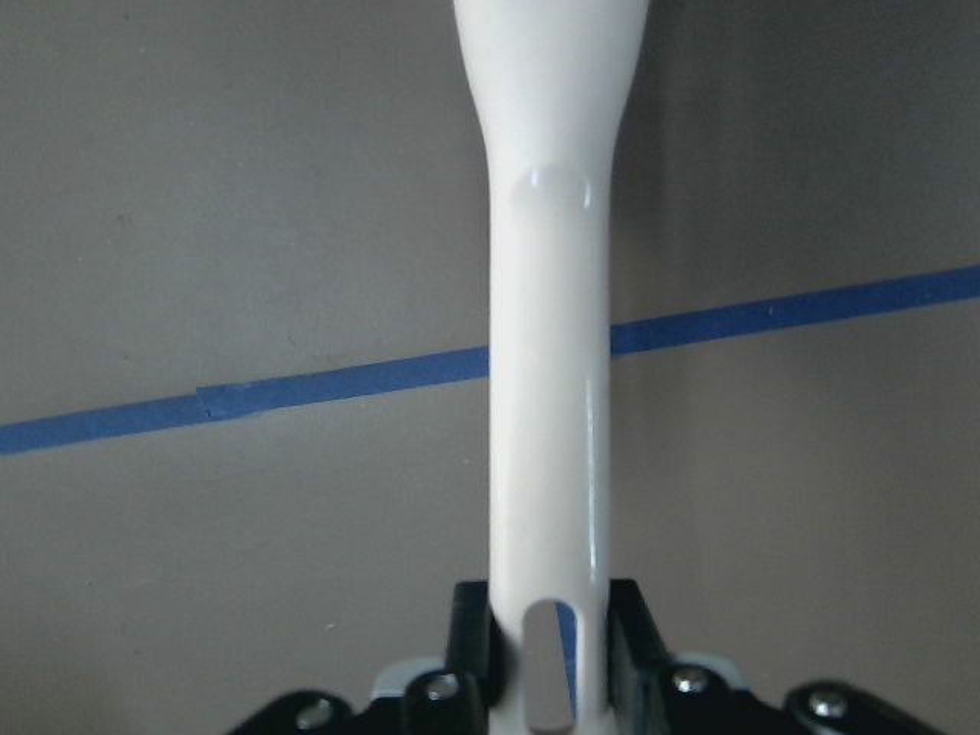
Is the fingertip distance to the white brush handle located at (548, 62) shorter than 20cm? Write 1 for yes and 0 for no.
1
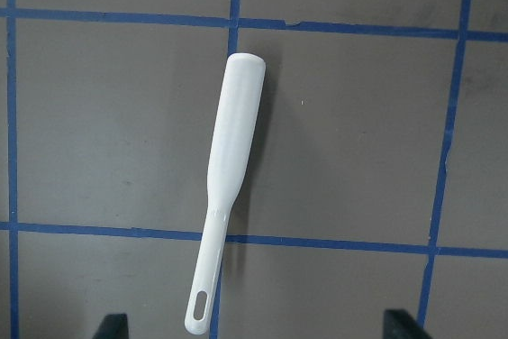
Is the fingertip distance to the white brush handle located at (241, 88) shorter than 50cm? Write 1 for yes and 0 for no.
1
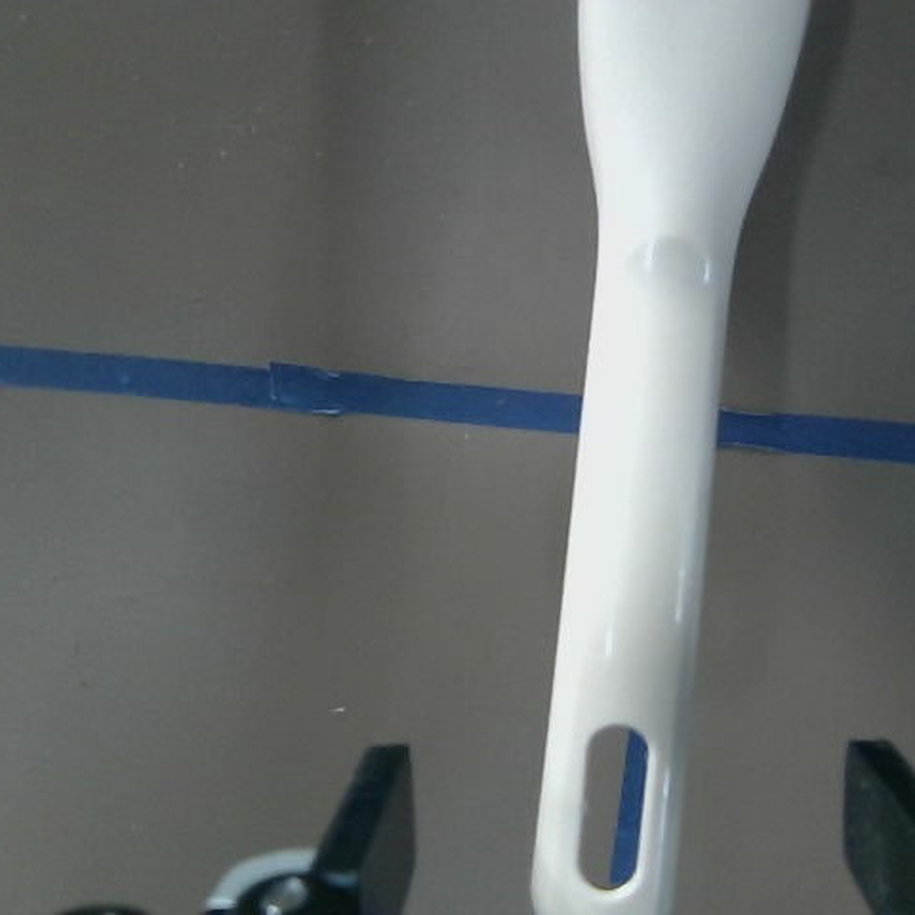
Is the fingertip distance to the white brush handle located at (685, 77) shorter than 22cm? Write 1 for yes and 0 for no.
1
